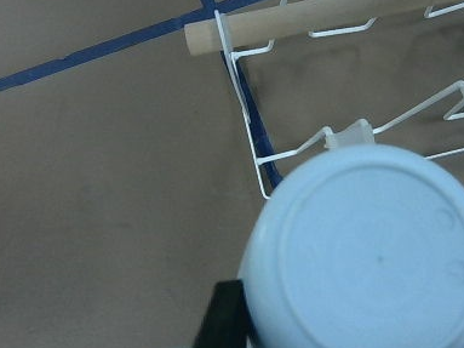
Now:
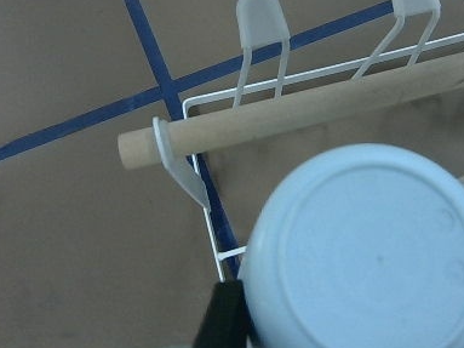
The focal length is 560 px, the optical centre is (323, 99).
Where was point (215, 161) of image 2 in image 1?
[254, 78]
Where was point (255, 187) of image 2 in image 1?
[291, 102]
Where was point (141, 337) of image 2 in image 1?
[188, 229]
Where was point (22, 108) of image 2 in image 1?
[80, 24]
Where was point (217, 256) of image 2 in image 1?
[256, 161]
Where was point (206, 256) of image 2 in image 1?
[246, 160]
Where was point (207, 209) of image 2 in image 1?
[247, 120]
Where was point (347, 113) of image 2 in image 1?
[383, 13]
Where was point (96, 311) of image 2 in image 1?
[148, 205]
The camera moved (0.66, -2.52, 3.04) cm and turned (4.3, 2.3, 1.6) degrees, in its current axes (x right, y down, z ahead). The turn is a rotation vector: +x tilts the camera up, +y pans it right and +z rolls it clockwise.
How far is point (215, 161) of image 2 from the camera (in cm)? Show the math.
Match in image 1: (254, 78)
Lens distortion: small
With the camera's turn undone = (254, 78) rotated by (-4.3, -2.3, -1.6) degrees = (231, 122)
Parallax in y = 122 - 161 = -39 px
Pixels from centre = 122 - 99 = 23 px
Depth = (focal length * move down - pixels from centre * move ahead) / parallax = (560 * (-2.52) - 23 * 3.04) / (-39) = (-1411.2 - 69.92) / (-39) = -1481.12 / (-39) = 38.0 cm
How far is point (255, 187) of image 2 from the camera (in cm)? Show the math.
Match in image 1: (291, 102)
Lens distortion: small
With the camera's turn undone = (291, 102) rotated by (-4.3, -2.3, -1.6) degrees = (269, 145)
Parallax in y = 145 - 187 = -42 px
Pixels from centre = 145 - 99 = 46 px
Depth = (focal length * move down - pixels from centre * move ahead) / parallax = (560 * (-2.52) - 46 * 3.04) / (-42) = (-1411.2 - 139.84) / (-42) = -1551.04 / (-42) = 36.9 cm
